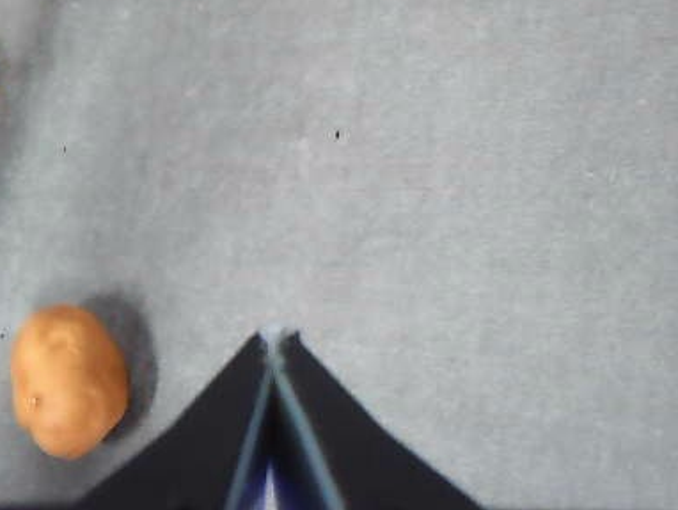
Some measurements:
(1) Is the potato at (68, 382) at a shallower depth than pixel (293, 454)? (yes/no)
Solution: no
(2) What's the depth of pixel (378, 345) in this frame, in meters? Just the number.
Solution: 0.42
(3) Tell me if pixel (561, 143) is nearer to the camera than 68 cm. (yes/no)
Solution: yes
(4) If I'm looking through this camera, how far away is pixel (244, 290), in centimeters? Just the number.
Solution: 47
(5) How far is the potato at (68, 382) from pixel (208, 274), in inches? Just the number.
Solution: 4
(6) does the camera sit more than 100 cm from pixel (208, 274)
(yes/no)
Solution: no
